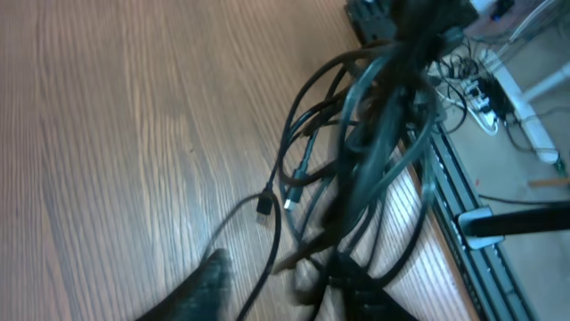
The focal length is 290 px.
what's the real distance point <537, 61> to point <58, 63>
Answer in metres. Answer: 2.118 m
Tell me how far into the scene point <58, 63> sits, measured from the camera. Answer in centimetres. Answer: 42.3 cm
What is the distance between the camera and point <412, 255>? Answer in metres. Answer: 0.376 m
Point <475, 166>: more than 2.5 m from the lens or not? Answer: no
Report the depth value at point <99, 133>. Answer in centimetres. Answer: 39.5 cm
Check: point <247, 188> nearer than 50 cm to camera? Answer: yes
